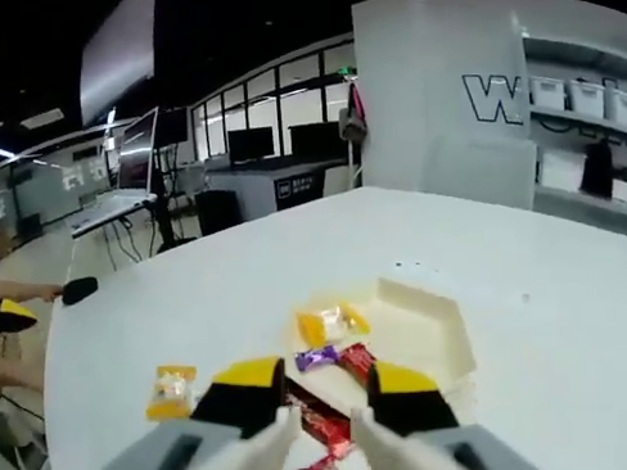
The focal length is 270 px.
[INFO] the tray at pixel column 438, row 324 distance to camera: 286 mm
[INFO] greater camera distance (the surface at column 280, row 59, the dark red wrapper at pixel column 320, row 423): the surface at column 280, row 59
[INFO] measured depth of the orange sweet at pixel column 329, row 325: 288 mm
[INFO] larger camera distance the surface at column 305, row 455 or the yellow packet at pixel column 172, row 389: the yellow packet at pixel column 172, row 389
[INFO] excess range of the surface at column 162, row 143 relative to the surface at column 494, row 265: 1699 mm
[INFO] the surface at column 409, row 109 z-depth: 2167 mm
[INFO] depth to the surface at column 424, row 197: 925 mm
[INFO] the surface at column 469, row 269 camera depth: 416 mm
